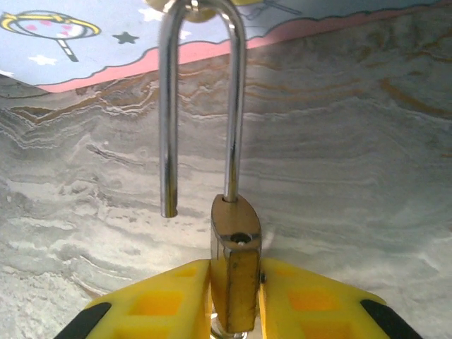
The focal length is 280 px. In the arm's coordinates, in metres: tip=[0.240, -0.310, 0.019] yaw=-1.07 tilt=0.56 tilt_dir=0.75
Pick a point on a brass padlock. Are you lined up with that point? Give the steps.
Brass padlock: pixel (236, 236)
Going straight down, the gripper lands at: (230, 272)
Gap right in the image: about 0.005 m
Gap up in the image: about 0.015 m
Image right, in the arm's axes = (cos(yaw), sin(yaw)) = (cos(-1.07), sin(-1.07)) = (0.480, -0.877)
Image up, in the arm's axes = (-sin(yaw), cos(yaw)) = (0.877, 0.480)
Move = gap right * image right + gap up * image up = 0.005 * (0.480, -0.877) + 0.015 * (0.877, 0.480) = (0.016, 0.003) m
New position = tip + move = (0.240, -0.310) + (0.016, 0.003) = (0.256, -0.307) m
Distance to move = sqrt(0.016^2 + 0.003^2) = 0.016 m
Lined up (within 0.02 m)? 0.016 < 0.02, so yes
